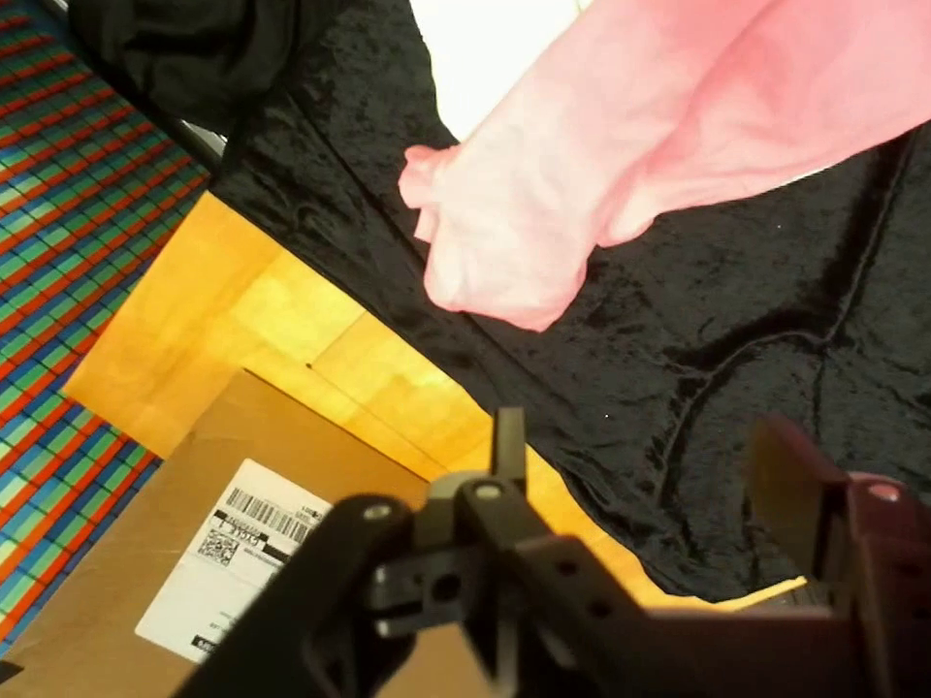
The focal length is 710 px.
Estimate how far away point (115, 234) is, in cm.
122.1
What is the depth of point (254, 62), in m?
1.460
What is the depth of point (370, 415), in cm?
63.9
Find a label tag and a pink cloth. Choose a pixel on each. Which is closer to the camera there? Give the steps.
Label tag: at (264, 517), depth ≈ 55.0 cm
Pink cloth: at (690, 100), depth ≈ 38.1 cm
Comparison: 38.1 < 55.0
Answer: pink cloth
